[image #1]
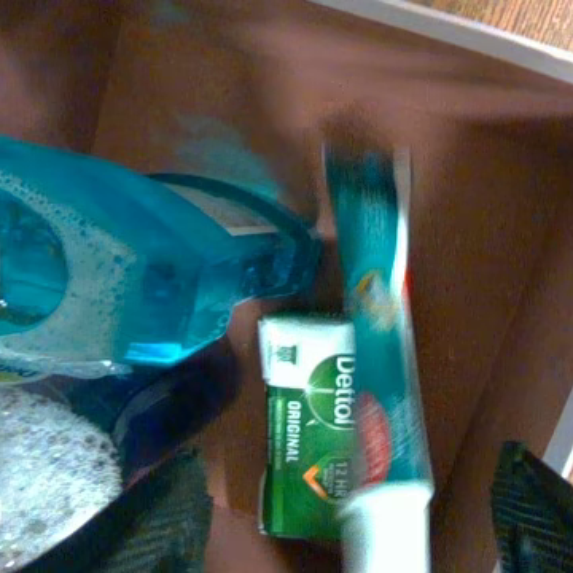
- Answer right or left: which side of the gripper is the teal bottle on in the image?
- left
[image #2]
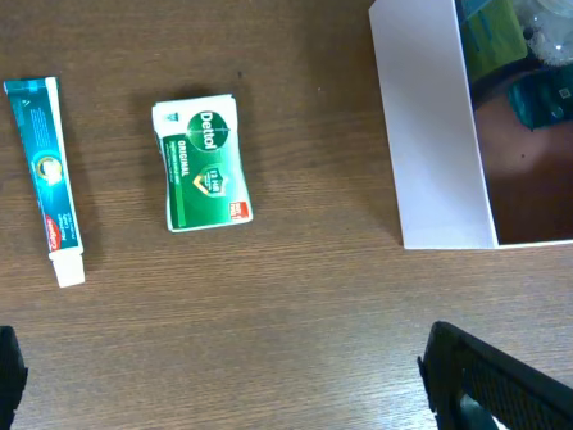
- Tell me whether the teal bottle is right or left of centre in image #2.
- right
